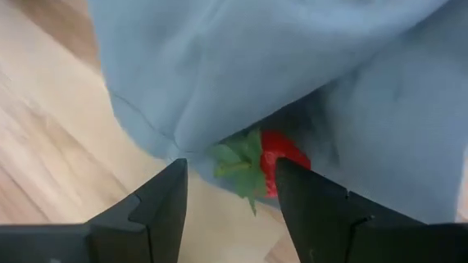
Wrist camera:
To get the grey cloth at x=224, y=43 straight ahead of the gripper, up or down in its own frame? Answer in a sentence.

For pointing at the grey cloth at x=224, y=43, the required vertical shift in gripper coordinates is up.

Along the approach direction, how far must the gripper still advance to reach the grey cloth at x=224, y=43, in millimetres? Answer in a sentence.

Along the gripper's pointing direction, the grey cloth at x=224, y=43 lies ahead of the fingertips by 9 mm.

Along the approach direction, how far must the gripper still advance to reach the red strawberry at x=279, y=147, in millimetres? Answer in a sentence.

Along the gripper's pointing direction, the red strawberry at x=279, y=147 lies ahead of the fingertips by 13 mm.

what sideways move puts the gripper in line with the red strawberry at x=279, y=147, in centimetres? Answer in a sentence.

The arm's lateral step to align the jaws with the red strawberry at x=279, y=147 is 2.3 cm to the right.

